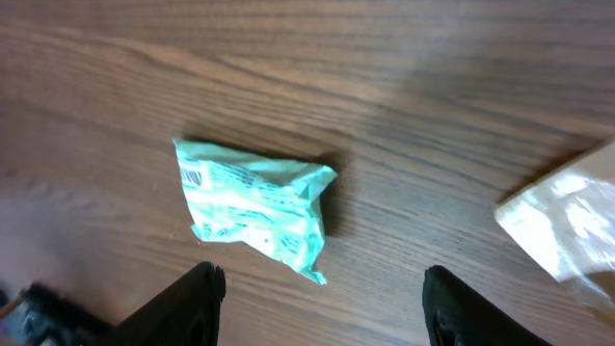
Prompt: I want to know the distance between the gripper fingertips and the green packet.
(A) 0.23 m
(B) 0.12 m
Response: B

